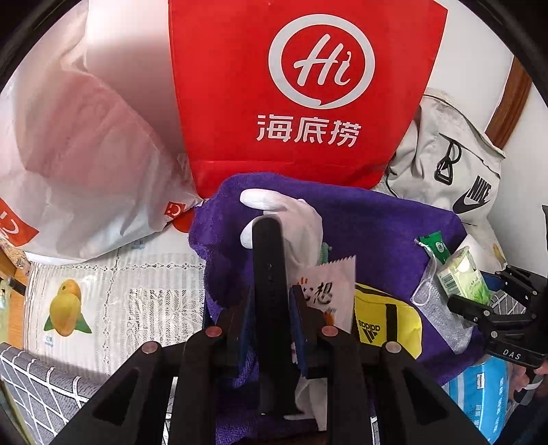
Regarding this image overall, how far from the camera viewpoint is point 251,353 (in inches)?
5.22

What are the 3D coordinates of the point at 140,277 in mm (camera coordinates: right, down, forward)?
(-124, 37, 170)

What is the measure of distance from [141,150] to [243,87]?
0.324ft

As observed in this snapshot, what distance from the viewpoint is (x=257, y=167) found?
198mm

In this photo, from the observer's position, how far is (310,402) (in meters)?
0.092

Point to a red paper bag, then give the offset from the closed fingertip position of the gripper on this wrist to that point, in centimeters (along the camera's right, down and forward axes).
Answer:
(294, 92), offset (1.9, -14.7, 0.4)

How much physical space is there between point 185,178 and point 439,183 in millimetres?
324

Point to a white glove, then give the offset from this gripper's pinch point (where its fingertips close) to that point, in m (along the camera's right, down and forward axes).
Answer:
(294,219), offset (0.018, -0.048, 0.025)

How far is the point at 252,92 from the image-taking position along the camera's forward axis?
132mm

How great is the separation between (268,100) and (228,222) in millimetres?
107

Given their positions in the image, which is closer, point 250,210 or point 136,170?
point 136,170

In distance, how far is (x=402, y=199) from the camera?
8.61 inches

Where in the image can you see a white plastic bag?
(78, 154)

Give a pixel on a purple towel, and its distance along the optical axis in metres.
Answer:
(376,219), 0.227 metres

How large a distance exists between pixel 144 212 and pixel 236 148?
103 mm

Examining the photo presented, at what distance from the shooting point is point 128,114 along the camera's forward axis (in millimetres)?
120

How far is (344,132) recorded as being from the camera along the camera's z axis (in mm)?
170

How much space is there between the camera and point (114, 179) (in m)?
0.125

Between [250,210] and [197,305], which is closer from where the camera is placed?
[197,305]

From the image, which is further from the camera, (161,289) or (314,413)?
(161,289)

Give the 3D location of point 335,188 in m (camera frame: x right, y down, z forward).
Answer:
(0.068, -0.052, 0.209)
